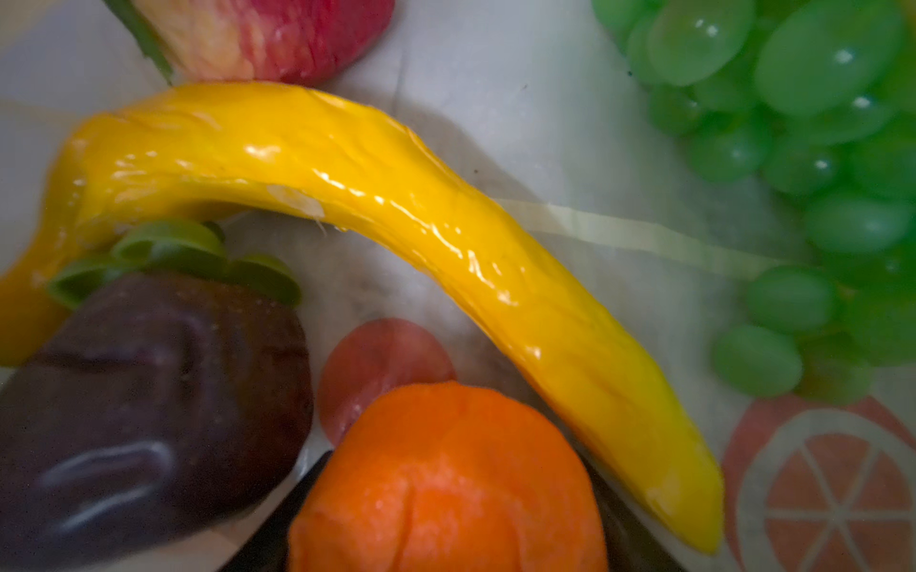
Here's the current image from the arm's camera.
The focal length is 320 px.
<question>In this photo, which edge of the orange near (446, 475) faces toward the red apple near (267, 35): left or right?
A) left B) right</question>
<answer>A) left</answer>
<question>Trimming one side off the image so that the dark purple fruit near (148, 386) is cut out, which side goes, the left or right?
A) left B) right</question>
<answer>A) left</answer>
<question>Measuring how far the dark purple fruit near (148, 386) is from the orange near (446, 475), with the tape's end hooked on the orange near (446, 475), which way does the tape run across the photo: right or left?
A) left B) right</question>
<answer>A) left</answer>
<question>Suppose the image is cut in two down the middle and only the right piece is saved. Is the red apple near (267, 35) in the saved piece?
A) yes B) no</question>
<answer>B) no</answer>
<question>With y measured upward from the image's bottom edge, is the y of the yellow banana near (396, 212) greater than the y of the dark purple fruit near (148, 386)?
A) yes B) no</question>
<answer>A) yes</answer>
